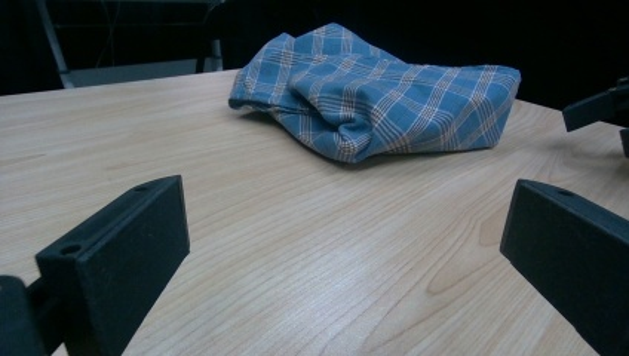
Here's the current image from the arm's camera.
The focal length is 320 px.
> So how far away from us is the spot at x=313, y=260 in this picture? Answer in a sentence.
Looking through the camera, the spot at x=313, y=260 is about 181 millimetres away.
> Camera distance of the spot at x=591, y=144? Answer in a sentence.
The spot at x=591, y=144 appears at a camera distance of 339 millimetres.
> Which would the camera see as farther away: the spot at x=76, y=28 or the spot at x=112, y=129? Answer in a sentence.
Comparing the spot at x=112, y=129 and the spot at x=76, y=28, the more distant object is the spot at x=76, y=28.
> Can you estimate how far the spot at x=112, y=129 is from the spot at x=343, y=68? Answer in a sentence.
The distance separating the spot at x=343, y=68 and the spot at x=112, y=129 is roughly 239 millimetres.
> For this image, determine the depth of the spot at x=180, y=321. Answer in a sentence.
The camera depth at the spot at x=180, y=321 is 145 millimetres.
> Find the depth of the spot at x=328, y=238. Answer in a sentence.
The distance between the camera and the spot at x=328, y=238 comes out to 198 millimetres.
